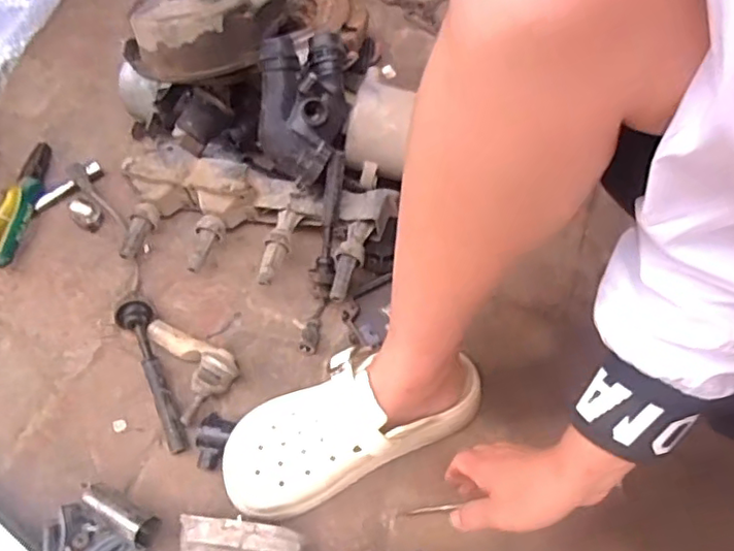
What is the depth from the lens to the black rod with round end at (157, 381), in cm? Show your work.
Edge pixels: (126, 301), (187, 448)
Actual size parallel to the image plane ≈ 16.1 cm
Apparent size = √((187 − 126)² + (448 − 301)²) = 159 px
Focal length ≈ 620 px
Depth = focal length × actual size / apparent size = 620 × 16.1 / 159 = 62.8 cm
